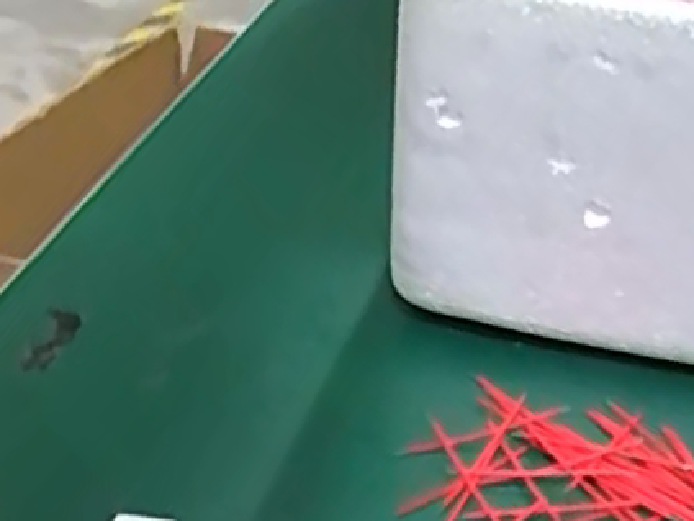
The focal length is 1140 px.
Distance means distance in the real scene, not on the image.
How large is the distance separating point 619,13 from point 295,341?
0.14 m

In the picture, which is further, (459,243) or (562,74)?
(459,243)

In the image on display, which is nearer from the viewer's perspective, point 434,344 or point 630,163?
point 630,163

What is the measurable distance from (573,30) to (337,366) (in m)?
0.12

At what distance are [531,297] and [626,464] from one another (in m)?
0.06

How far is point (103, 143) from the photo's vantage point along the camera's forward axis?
3.942 ft

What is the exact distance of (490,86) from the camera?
11.79 inches

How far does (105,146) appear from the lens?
120.1 cm

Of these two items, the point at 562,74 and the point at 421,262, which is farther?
the point at 421,262

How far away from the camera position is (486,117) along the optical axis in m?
0.30

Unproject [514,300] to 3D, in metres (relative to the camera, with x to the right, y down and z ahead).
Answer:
(0.049, 0.012, 0.328)

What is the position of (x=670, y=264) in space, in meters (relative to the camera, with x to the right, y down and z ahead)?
(0.089, 0.001, 0.309)

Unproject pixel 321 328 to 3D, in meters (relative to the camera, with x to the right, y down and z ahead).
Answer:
(-0.008, 0.021, 0.351)

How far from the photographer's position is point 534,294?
32.5cm

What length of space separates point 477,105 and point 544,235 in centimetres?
4.1

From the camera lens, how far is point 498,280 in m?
0.33

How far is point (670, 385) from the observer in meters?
0.33

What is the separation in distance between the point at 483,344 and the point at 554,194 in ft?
0.20

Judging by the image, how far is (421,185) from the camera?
0.32 m

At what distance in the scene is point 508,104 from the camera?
0.985 feet
